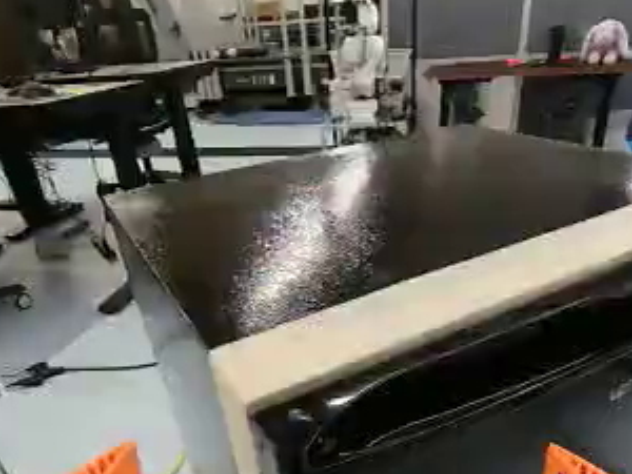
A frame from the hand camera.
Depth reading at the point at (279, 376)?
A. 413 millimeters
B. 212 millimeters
B
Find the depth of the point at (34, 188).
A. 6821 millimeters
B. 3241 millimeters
B
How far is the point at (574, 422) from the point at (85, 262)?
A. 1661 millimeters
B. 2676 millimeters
B
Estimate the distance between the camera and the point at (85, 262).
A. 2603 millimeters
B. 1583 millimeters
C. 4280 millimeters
A
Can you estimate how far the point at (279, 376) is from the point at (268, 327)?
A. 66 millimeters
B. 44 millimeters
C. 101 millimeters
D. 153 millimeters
B
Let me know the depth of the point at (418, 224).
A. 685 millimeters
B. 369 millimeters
B
